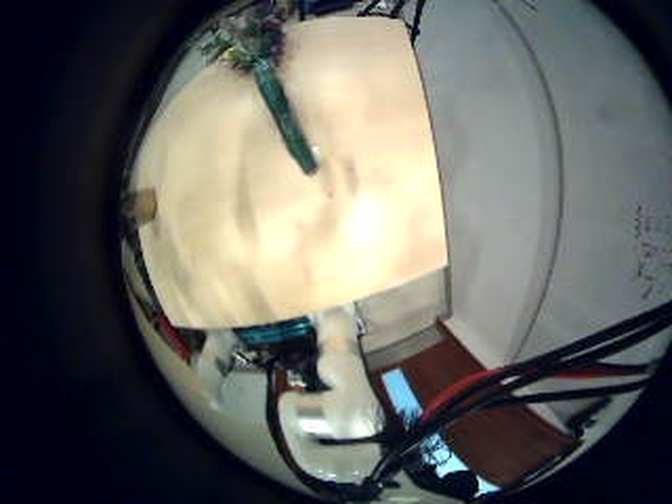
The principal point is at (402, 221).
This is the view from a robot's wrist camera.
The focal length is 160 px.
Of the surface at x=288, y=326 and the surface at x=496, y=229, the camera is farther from the surface at x=496, y=229.
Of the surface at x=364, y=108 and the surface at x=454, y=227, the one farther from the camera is the surface at x=454, y=227.
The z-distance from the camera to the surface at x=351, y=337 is 30.7cm.
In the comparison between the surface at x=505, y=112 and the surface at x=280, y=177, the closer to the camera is the surface at x=280, y=177.
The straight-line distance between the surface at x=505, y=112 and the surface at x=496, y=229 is 59.1cm.
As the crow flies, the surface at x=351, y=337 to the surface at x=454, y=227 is 98.3cm.
